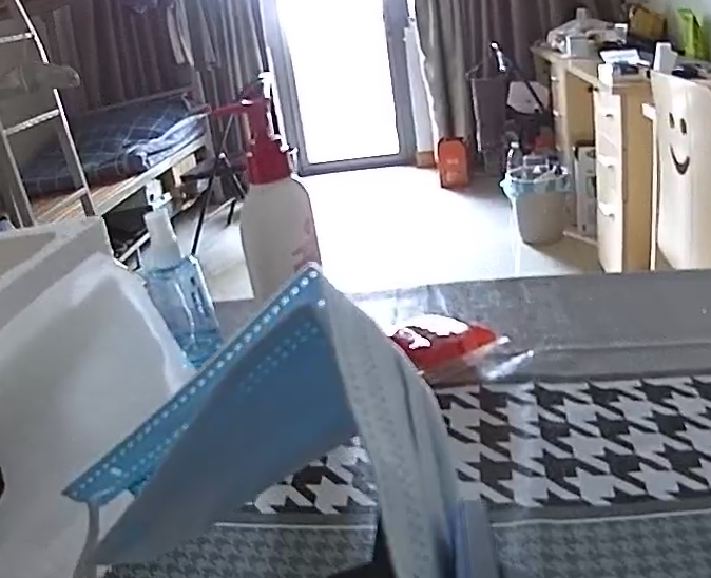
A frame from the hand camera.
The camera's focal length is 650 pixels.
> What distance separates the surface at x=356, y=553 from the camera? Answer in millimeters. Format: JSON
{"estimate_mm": 303}
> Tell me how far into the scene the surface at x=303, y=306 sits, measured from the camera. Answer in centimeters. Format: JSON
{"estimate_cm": 13.3}
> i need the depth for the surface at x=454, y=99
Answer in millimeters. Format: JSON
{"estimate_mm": 3648}
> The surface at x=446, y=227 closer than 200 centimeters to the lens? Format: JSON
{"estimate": false}
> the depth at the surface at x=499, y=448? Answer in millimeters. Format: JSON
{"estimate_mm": 358}
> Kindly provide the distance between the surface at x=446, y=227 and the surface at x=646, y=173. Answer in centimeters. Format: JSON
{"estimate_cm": 128.8}
